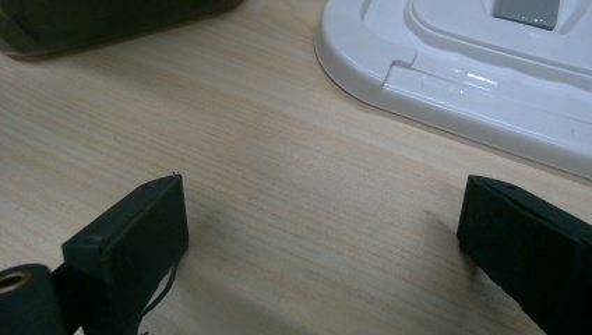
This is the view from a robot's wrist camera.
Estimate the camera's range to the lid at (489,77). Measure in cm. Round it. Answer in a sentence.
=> Its depth is about 12cm.
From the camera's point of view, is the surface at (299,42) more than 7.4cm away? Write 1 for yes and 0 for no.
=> 1
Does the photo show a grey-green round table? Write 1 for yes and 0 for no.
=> 0
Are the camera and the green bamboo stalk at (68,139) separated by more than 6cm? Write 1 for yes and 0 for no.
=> No green bamboo stalk in view, so I can't say.
